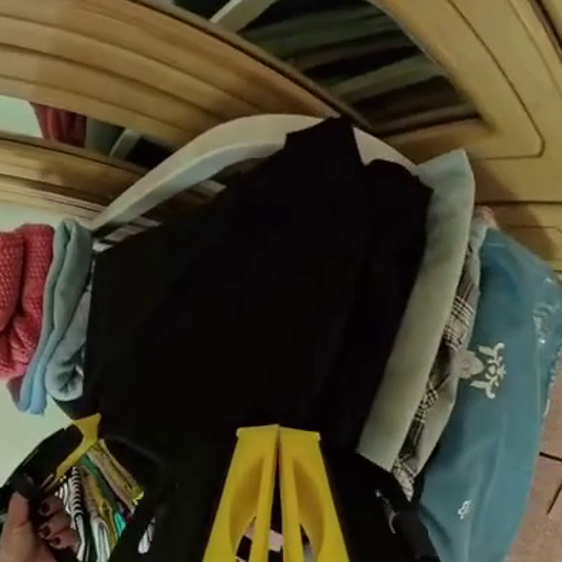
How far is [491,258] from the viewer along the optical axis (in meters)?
0.40

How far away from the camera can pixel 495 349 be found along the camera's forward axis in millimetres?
396

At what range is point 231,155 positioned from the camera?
1.194 feet

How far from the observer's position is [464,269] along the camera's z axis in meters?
0.36

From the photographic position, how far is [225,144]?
13.99 inches

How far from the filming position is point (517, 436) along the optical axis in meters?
0.41

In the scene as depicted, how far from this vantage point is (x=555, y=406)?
688mm

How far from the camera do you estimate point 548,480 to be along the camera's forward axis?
2.177 ft

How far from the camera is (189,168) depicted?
1.243ft
